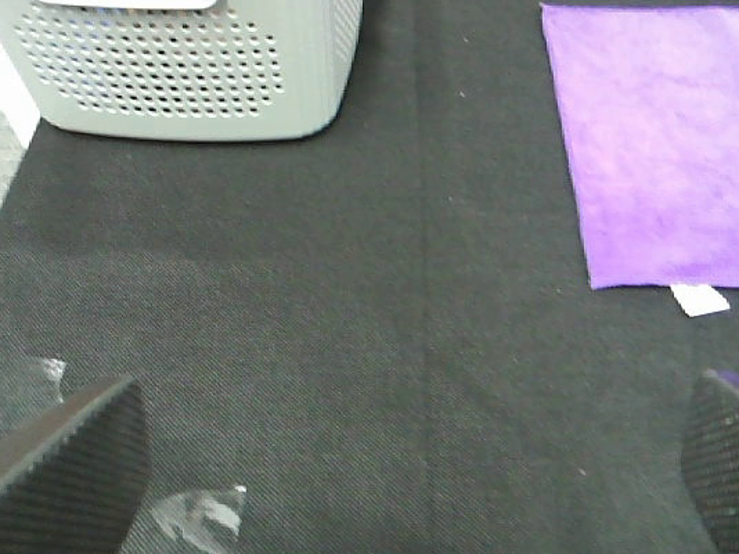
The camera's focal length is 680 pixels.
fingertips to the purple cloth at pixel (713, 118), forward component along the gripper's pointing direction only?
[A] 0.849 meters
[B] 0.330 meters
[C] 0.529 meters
[B]
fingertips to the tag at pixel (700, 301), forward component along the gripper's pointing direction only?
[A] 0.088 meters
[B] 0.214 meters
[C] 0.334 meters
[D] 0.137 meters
[B]
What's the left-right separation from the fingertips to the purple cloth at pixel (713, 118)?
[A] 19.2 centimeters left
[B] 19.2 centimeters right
[B]
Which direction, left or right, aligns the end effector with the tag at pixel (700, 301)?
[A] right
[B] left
[A]
